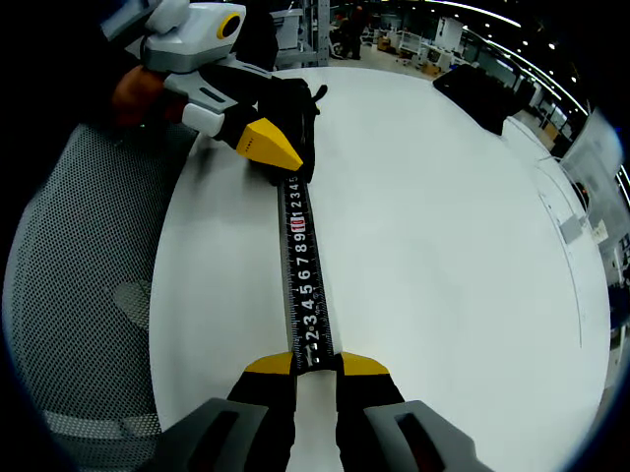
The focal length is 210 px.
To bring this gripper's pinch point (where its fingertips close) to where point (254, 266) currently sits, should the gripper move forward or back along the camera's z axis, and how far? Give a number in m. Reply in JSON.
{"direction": "forward", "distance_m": 0.026}

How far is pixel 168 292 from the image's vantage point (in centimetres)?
14.1

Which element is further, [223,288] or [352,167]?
[352,167]

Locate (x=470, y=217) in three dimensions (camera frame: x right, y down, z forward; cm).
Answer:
(16.0, -3.4, 17.4)

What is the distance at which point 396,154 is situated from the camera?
0.207m

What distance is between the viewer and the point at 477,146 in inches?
9.38

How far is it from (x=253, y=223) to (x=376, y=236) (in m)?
0.102

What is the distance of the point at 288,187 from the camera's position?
168 mm

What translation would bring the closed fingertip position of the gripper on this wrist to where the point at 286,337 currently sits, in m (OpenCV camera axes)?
(-0.024, -0.002, 0.005)

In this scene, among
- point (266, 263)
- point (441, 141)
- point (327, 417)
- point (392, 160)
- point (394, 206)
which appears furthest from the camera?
point (441, 141)

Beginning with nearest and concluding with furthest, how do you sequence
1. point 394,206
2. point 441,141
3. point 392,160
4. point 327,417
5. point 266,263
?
point 327,417, point 266,263, point 394,206, point 392,160, point 441,141

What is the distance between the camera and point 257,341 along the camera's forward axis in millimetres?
129

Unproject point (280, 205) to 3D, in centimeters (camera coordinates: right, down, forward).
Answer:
(-3.0, -3.6, 16.4)

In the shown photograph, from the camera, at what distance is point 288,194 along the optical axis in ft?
0.533

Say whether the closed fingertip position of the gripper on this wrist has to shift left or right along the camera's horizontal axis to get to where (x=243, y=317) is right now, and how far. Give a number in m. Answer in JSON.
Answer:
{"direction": "left", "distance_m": 0.056}

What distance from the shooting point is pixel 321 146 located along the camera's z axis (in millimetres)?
210

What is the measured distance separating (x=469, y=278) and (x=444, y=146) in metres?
0.192

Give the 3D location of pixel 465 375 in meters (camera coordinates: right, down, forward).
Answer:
(0.119, 0.101, 0.113)

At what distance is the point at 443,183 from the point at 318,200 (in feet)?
0.468

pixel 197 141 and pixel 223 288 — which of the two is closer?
pixel 223 288

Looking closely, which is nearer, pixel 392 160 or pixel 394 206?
pixel 394 206

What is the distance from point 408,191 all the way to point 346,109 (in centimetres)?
16.6

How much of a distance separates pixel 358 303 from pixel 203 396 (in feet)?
0.450

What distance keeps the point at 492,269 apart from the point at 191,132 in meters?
0.432

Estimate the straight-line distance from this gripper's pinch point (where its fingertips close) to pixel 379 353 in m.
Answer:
0.040

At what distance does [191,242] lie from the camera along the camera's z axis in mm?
161

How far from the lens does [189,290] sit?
0.142 metres
